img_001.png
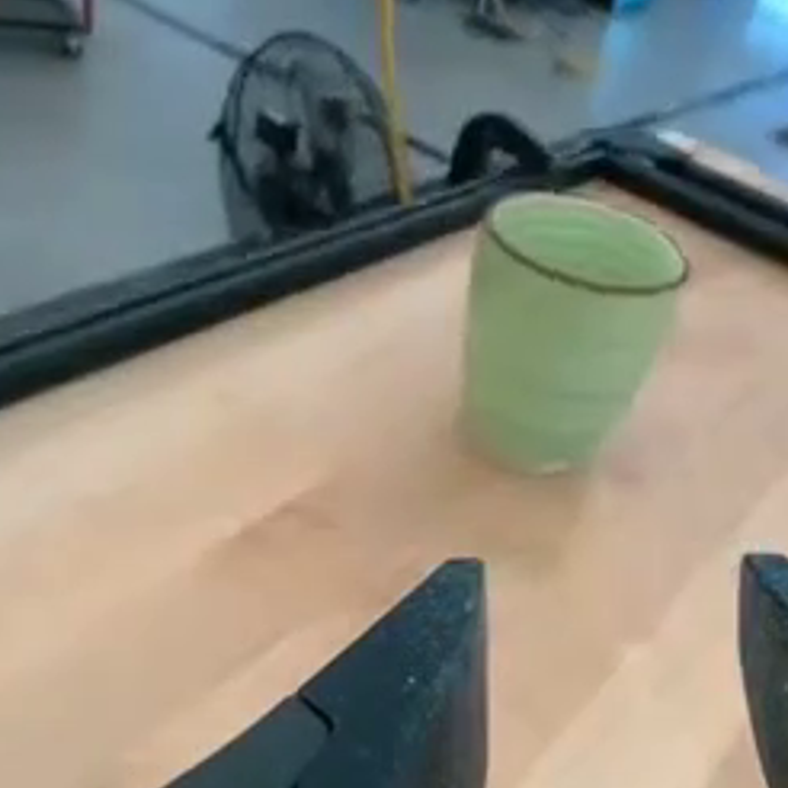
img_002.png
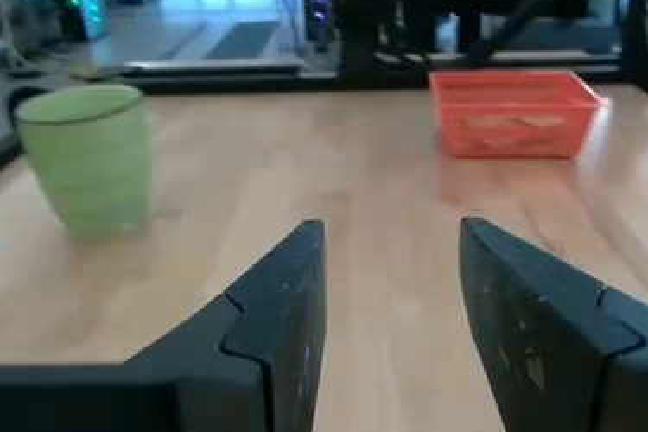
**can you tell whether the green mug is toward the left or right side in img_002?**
left

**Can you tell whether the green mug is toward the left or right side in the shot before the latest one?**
right

